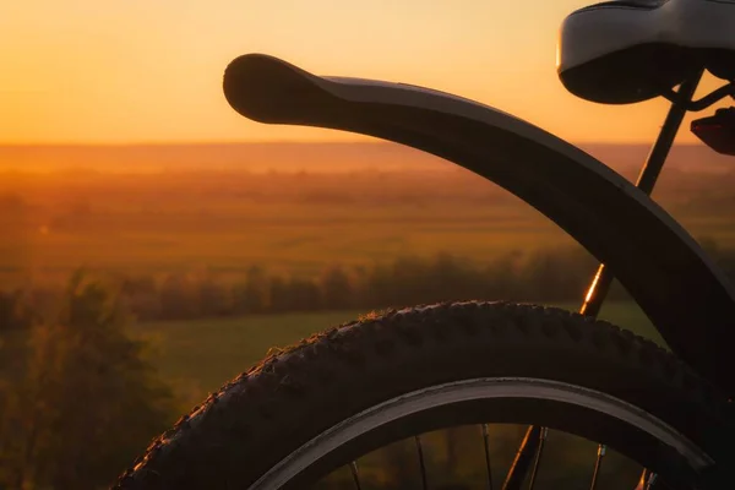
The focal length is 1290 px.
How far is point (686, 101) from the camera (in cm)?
100.9
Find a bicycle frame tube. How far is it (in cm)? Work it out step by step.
Location: (646, 186)
Edge pixels: (587, 314), (700, 71)
Apparent size = sqrt((700 - 587)^2 + (314 - 71)^2) = 268 px
Actual size: about 21.0 cm
Depth = focal length * actual size / apparent size = 1290 * 21.0 / 268 = 101.1 cm
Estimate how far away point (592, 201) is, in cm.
94.4
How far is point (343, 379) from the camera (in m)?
0.88
